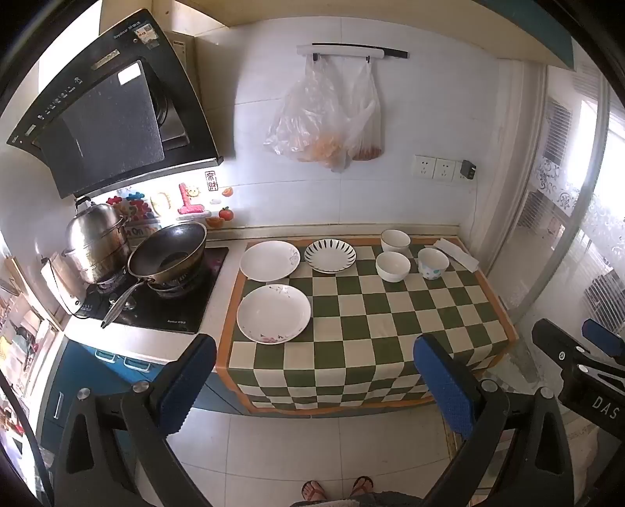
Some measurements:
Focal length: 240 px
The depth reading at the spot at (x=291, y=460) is 88.4 centimetres.
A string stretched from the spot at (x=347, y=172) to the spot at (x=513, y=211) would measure 64.1 centimetres.
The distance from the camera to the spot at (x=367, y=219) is 91.2 centimetres.
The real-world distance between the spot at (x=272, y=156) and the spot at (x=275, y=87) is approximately 24.3 centimetres.
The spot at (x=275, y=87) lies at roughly 59.2 centimetres from the camera.
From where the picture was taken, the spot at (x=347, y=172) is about 79.2 centimetres away.
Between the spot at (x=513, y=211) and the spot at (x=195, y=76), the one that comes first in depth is the spot at (x=195, y=76).
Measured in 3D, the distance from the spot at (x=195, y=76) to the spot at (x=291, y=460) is 162.8 centimetres.
